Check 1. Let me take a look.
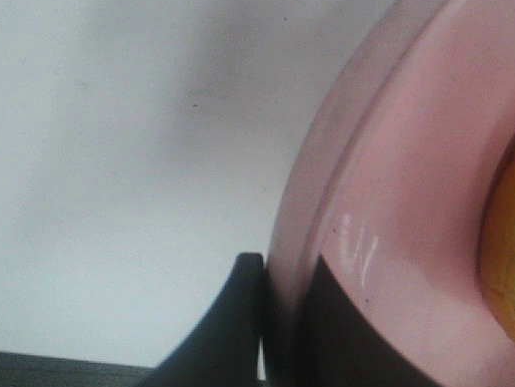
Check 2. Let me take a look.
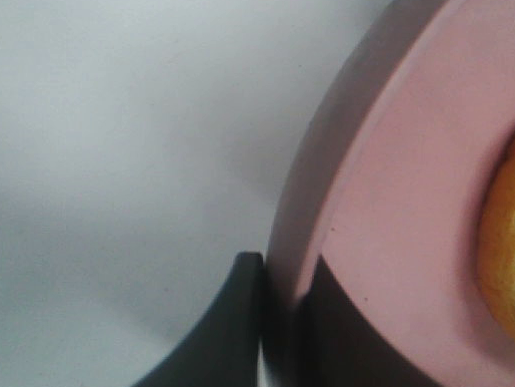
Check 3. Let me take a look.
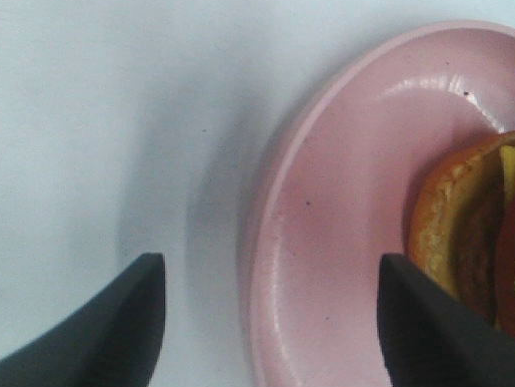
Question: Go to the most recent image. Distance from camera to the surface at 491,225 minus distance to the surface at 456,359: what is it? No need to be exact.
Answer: Along the depth axis, the surface at 491,225 lies beyond the surface at 456,359 by 11 cm.

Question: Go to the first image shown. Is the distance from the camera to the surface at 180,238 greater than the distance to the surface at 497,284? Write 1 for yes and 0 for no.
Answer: 1

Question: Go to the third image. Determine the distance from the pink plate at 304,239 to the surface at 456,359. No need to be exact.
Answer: The real-world distance between the pink plate at 304,239 and the surface at 456,359 is approximately 12 cm.

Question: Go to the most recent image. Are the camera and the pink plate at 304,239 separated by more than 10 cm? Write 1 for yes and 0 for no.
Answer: 1

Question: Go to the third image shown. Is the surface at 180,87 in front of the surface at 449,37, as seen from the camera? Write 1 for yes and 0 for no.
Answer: 1

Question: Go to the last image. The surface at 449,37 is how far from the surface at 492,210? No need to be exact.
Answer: The Euclidean distance from the surface at 492,210 to the surface at 449,37 measures 7 cm.

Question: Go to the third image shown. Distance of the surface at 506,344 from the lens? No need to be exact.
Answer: From the look of it, the surface at 506,344 is 8 cm from the camera.

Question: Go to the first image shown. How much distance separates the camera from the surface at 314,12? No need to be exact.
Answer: Measured from the camera, the surface at 314,12 is 21 cm away.

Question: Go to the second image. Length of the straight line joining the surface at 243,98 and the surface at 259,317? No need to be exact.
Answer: The direct distance between the surface at 243,98 and the surface at 259,317 works out to 16 cm.

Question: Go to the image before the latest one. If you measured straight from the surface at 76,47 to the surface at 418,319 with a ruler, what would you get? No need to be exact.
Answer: A straight line from the surface at 76,47 to the surface at 418,319 would be 16 cm long.

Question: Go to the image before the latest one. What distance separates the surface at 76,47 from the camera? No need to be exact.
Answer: The distance between the lens and the surface at 76,47 is 20 cm.

